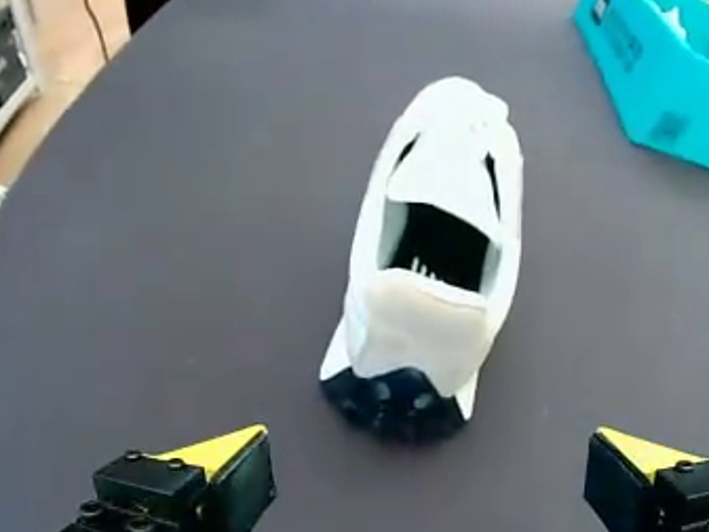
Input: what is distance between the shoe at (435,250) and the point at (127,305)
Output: 0.217 m
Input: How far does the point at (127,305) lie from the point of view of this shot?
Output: 0.290 m
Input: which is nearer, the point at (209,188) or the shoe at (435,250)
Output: the shoe at (435,250)
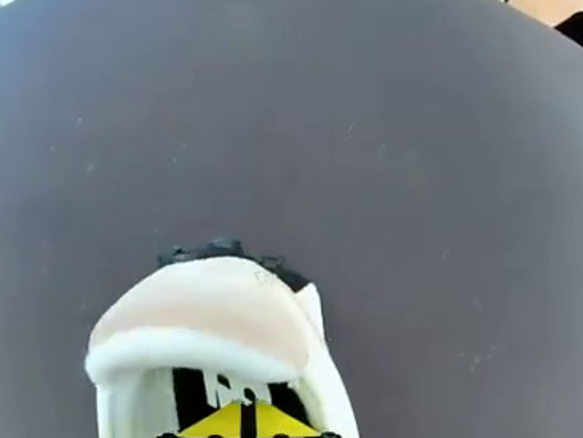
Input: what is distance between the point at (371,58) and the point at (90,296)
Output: 0.250 m
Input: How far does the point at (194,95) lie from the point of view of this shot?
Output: 0.210 m
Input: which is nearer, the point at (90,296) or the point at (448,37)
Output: the point at (90,296)
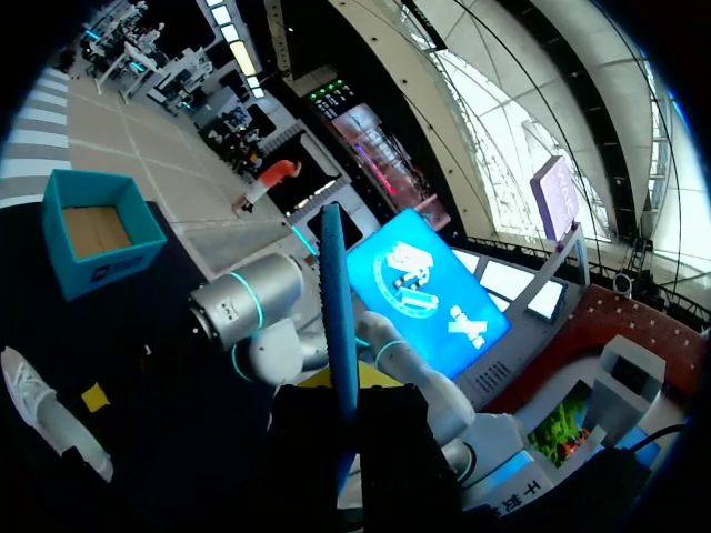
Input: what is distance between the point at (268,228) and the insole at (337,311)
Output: 6.343 m
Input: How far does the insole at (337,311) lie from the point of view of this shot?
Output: 0.072 m
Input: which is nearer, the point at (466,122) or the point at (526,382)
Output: the point at (526,382)
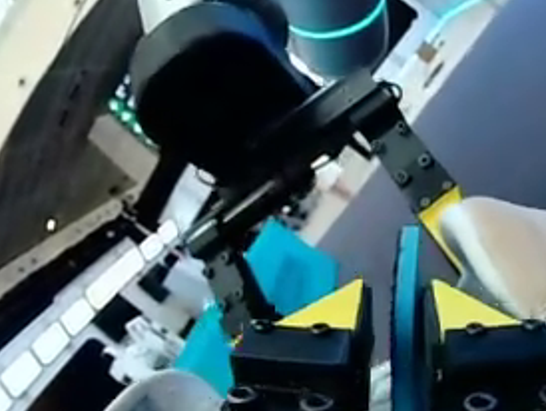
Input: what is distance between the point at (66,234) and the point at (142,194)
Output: 1.719 m
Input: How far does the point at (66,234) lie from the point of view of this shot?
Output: 7.275 m
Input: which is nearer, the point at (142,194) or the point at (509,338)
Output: the point at (509,338)
